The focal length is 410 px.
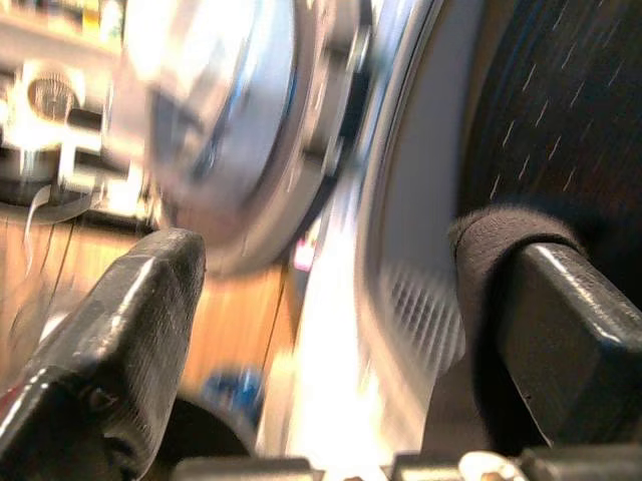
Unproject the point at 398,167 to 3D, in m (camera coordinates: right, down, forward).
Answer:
(0.055, -0.050, 0.294)

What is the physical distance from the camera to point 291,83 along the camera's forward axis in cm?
31.7

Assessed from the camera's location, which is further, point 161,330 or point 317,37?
point 317,37

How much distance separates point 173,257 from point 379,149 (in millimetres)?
233

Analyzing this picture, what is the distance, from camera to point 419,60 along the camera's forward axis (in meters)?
0.270

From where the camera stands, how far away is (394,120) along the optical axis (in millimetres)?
283

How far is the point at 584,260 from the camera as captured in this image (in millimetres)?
70

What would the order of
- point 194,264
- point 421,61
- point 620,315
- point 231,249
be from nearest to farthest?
1. point 620,315
2. point 194,264
3. point 421,61
4. point 231,249

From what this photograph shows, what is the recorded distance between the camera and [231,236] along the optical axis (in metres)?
0.381

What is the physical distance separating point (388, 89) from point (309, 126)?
6.6 cm

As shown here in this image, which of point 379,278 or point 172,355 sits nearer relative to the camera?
point 172,355

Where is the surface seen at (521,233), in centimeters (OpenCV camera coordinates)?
(3.7, -0.1, 7.5)

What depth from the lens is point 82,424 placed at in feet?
0.174

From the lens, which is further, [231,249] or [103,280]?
[231,249]

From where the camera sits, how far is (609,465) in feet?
0.164

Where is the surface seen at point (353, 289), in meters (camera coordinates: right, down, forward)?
(0.023, 0.040, 0.310)

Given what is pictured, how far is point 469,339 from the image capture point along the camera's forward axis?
0.281 ft

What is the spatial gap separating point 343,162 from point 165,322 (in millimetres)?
260

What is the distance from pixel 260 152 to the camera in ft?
1.118

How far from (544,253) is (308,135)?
0.841 feet

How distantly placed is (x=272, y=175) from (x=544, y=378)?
29.0 cm

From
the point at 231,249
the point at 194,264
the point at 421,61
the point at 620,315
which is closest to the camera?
the point at 620,315

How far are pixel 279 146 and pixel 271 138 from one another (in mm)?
10
